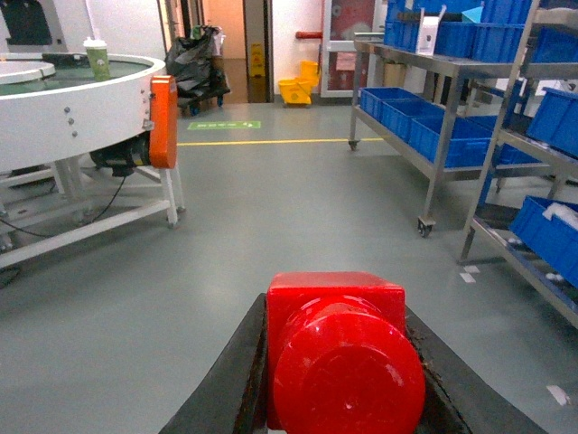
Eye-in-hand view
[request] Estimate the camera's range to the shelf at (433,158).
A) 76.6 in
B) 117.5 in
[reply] A
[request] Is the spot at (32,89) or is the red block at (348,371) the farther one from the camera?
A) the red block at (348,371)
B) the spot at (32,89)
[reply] B
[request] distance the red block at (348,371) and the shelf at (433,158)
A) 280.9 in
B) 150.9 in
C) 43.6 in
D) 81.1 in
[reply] D
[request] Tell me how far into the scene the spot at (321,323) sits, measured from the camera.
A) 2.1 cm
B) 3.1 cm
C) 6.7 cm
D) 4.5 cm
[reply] C
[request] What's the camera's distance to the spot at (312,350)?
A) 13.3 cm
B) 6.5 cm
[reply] B
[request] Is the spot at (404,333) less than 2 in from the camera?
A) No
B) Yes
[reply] A
